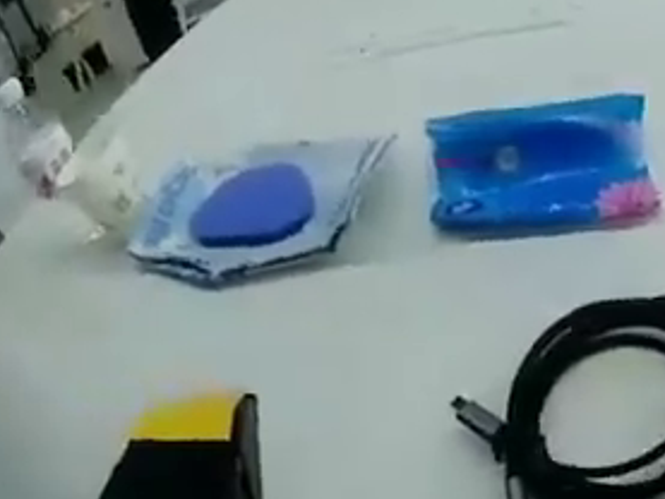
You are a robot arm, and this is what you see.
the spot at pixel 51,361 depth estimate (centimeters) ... 37.6
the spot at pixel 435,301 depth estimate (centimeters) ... 26.1
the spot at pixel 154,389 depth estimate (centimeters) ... 30.5
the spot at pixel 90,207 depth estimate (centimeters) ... 41.3
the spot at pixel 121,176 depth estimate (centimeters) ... 41.6
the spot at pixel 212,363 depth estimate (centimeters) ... 29.9
